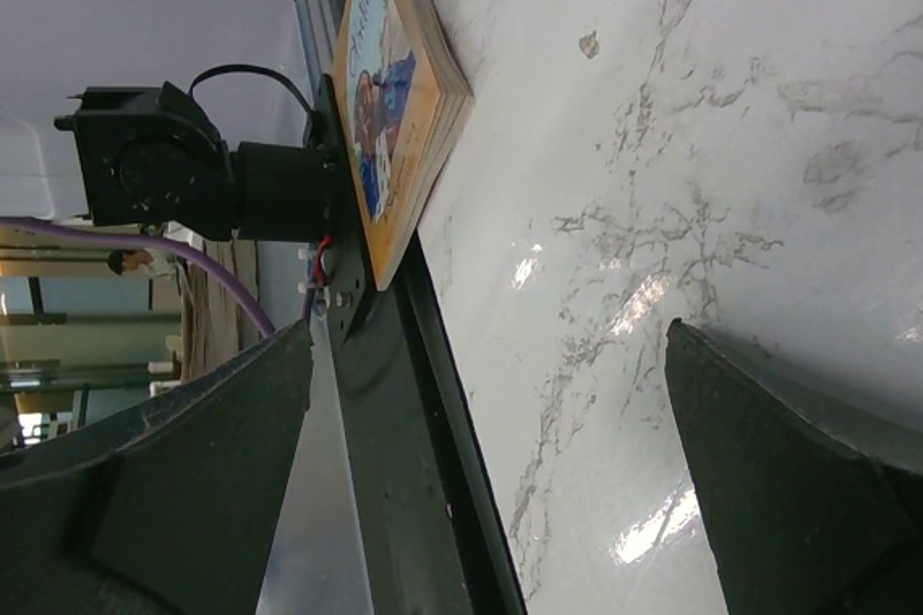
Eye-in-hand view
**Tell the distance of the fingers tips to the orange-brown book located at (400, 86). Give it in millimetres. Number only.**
197

